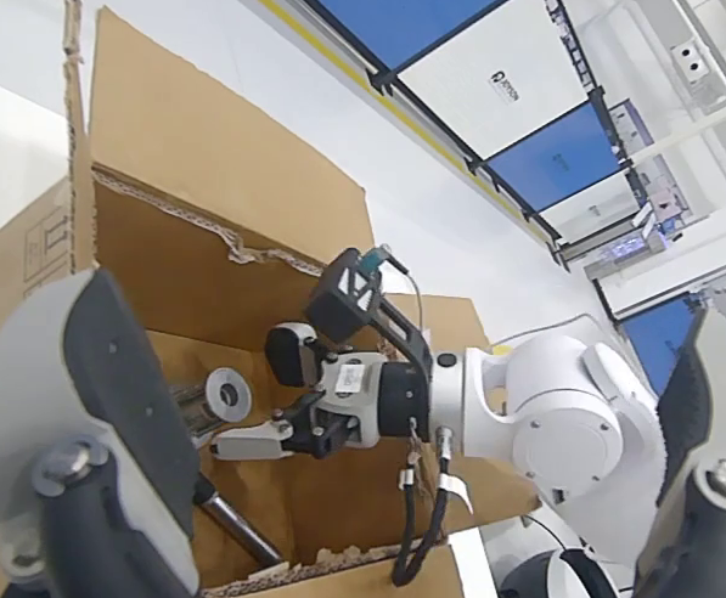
Along the camera's viewing axis, the spot at pixel (x=673, y=23) is 592 cm out.
In terms of distance to the camera, between the spot at pixel (x=549, y=102) and the spot at pixel (x=258, y=157) the larger belongs to the spot at pixel (x=549, y=102).
The spot at pixel (x=547, y=131) and the spot at pixel (x=703, y=249) sit about 242 cm from each other.
The distance from the camera to the spot at pixel (x=596, y=378) is 39 cm.
The spot at pixel (x=703, y=249) is farther from the camera than the spot at pixel (x=181, y=381) by 479 cm.
By my estimate, the spot at pixel (x=547, y=131) is 407 cm from the camera.
